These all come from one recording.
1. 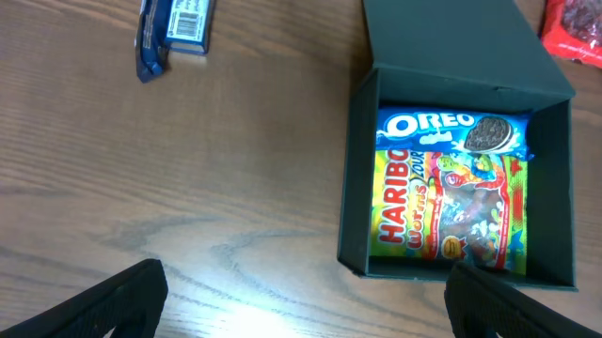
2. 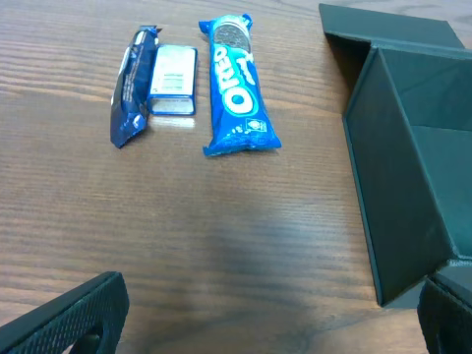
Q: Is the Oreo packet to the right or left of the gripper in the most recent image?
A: left
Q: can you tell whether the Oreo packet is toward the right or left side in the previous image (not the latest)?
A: right
